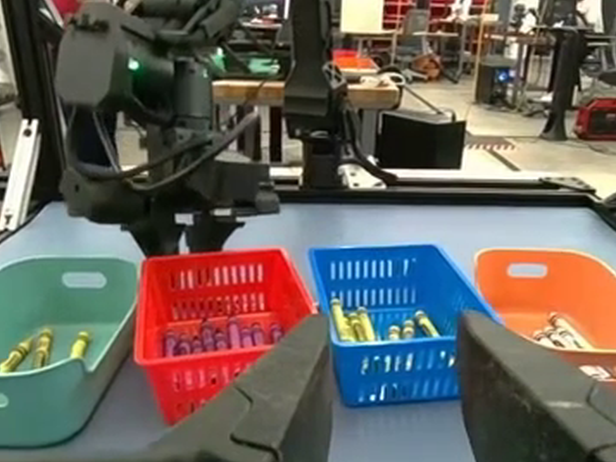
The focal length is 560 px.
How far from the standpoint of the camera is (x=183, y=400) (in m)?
0.333

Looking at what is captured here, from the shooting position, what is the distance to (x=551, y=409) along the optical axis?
0.216 feet

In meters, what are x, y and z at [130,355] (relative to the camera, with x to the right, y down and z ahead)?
(-0.130, 0.092, 0.417)

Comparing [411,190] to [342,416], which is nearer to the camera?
[342,416]

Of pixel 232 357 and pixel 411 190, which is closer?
pixel 232 357

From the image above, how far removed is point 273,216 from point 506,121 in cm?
421.4

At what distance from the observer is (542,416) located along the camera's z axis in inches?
2.64

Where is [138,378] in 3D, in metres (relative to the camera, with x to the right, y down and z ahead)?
(-0.116, 0.102, 0.390)

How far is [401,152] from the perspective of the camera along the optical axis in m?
2.906

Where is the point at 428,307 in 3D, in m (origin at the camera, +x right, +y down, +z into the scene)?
(0.102, 0.065, 0.468)

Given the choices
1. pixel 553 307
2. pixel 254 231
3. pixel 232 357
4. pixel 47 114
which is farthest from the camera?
pixel 47 114

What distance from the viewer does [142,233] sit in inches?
18.50

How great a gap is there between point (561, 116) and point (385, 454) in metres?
4.473

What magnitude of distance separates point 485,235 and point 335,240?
18.0 cm

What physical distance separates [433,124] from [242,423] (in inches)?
112.11

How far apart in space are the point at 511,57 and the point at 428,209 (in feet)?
13.294

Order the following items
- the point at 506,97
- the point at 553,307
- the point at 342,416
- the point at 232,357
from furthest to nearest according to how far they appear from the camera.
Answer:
the point at 506,97 > the point at 553,307 > the point at 342,416 > the point at 232,357

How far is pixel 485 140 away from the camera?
4254mm

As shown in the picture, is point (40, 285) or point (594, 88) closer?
point (40, 285)

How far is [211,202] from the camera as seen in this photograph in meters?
0.483

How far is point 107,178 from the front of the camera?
0.420 m

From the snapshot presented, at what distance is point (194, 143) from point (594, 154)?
4.388 m

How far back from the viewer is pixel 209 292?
18.07 inches
